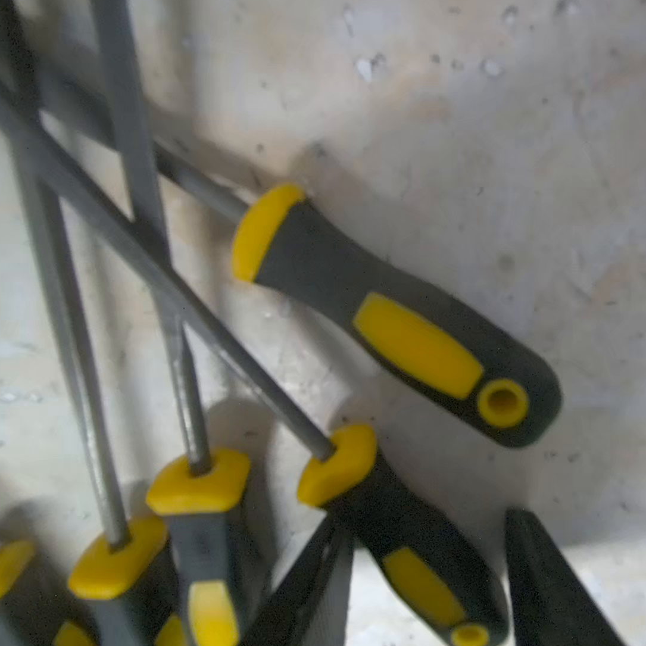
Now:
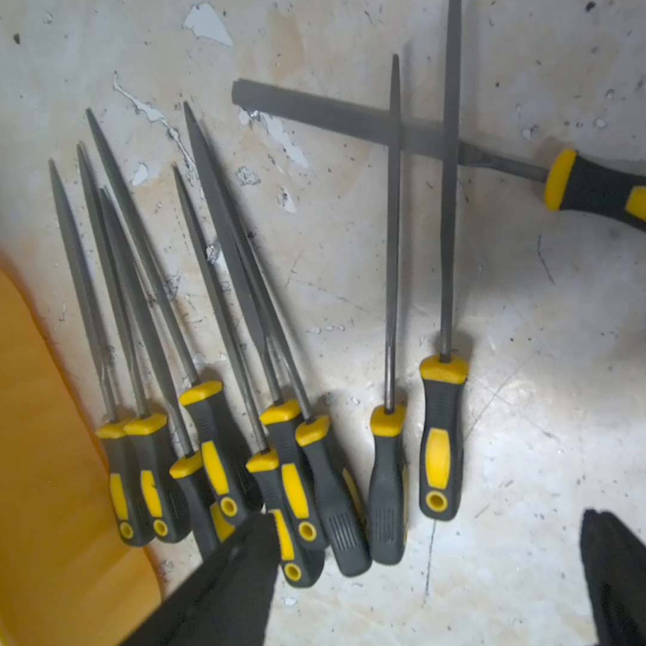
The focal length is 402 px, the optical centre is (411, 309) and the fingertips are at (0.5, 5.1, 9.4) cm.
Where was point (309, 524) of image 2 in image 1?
out of view
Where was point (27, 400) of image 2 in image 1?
out of view
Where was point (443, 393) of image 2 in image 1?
[200, 530]
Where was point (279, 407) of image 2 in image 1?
out of view
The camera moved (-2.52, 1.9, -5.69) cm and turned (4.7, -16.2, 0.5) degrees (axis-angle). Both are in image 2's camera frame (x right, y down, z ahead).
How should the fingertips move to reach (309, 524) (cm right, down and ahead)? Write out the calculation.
Same point in image 1: out of view, so can't triangulate
Estimated depth ~ 16.7 cm
Right of the camera ~ -4.2 cm
Down from the camera ~ 8.4 cm
Offset = (right, down, depth) - fingertips = (-4.2, 8.4, 16.7) - (0.5, 5.1, 9.4) = (-4.7, 3.3, 7.3) cm
If I closed now, would that point be between the fingertips? no
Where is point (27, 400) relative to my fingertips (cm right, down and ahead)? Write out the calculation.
Same point in image 1: out of view, so can't triangulate
Estimated depth ~ 18.7 cm
Right of the camera ~ -18.0 cm
Down from the camera ~ 4.0 cm
Offset = (right, down, depth) - fingertips = (-18.0, 4.0, 18.7) - (0.5, 5.1, 9.4) = (-18.5, -1.1, 9.3) cm
If I closed now, would that point be between the fingertips? no
